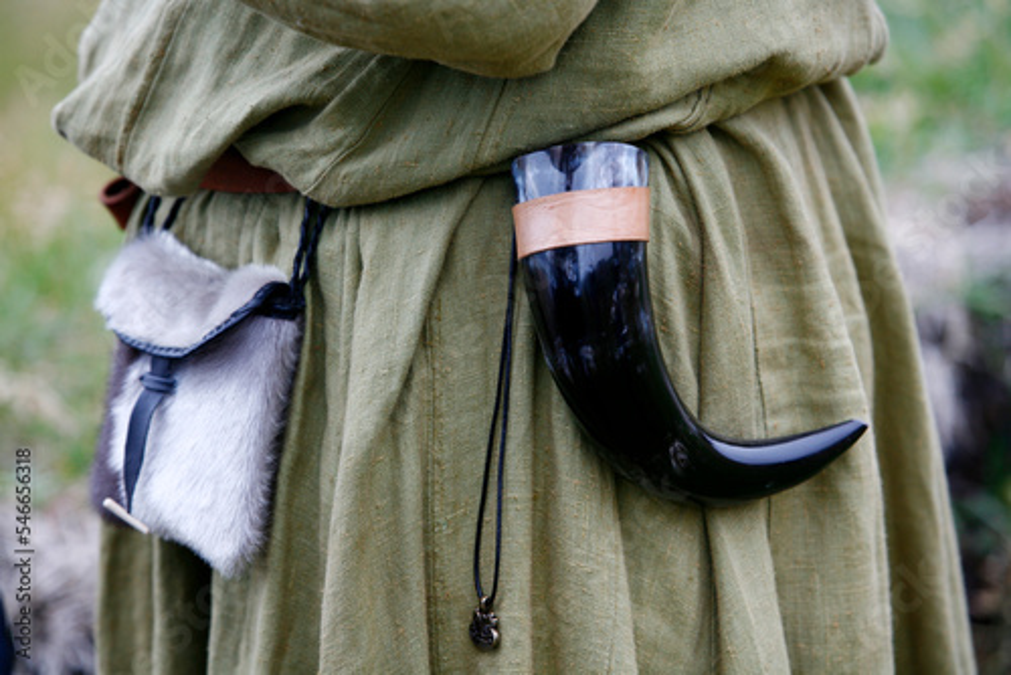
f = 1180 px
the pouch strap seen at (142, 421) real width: 1.2 cm
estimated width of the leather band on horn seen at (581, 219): 2.7 cm
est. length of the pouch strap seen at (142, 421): 9.3 cm
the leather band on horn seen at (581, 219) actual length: 6.8 cm
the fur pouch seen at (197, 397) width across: 10.3 cm
